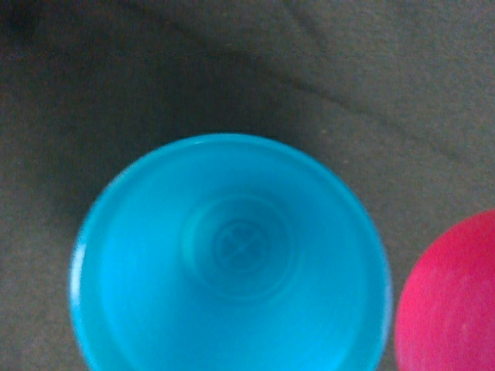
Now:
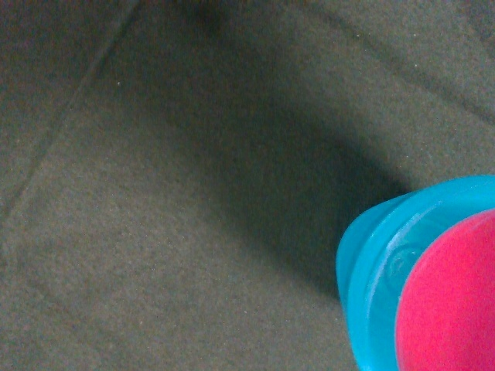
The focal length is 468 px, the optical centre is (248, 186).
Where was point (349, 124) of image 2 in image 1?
[179, 111]
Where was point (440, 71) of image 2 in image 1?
[260, 48]
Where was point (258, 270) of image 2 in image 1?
hidden
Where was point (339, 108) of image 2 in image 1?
[167, 96]
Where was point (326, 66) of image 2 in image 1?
[148, 56]
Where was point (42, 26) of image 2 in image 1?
out of view
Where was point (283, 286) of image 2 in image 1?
hidden
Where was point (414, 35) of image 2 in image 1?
[230, 15]
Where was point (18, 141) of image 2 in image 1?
out of view
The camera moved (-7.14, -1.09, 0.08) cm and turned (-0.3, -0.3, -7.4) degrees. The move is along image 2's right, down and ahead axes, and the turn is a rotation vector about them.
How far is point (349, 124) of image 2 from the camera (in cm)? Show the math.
Match in image 1: (179, 111)
Lens distortion: small
Without the rotation = (179, 111) rotated by (0.3, 0.3, 7.4) degrees = (192, 100)
Disparity in x = 192 - 349 = -157 px
Pixels from centre = 192 - 248 = -56 px
Depth = (focal length * move right - pixels from centre * move ahead) / disparity = (468 * (-7.14) - (-56) * 0.08) / (-157) = (-3341.52 - (-4.48)) / (-157) = -3337.04 / (-157) = 21.3 cm
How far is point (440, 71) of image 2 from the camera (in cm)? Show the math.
Match in image 1: (260, 48)
Lens distortion: small
Without the rotation = (260, 48) rotated by (0.3, 0.3, 7.4) degrees = (280, 48)
Disparity in x = 280 - 440 = -160 px
Pixels from centre = 280 - 248 = 32 px
Depth = (focal length * move right - pixels from centre * move ahead) / disparity = (468 * (-7.14) - 32 * 0.08) / (-160) = (-3341.52 - 2.56) / (-160) = -3344.08 / (-160) = 20.9 cm
